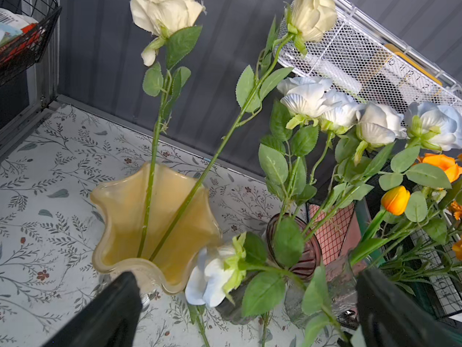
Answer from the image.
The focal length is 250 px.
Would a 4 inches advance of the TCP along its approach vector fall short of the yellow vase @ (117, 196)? yes
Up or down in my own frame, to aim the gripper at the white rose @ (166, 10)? up
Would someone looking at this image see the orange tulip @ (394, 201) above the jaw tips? yes
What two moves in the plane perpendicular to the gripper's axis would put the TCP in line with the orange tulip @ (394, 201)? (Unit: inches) 9.3 right, then 6.6 down
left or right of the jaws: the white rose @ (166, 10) left
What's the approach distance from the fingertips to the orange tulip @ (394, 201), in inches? 9.8
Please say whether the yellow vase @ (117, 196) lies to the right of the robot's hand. no
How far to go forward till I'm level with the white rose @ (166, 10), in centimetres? 24.3
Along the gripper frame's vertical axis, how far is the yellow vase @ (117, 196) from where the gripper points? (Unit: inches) 3.5 down
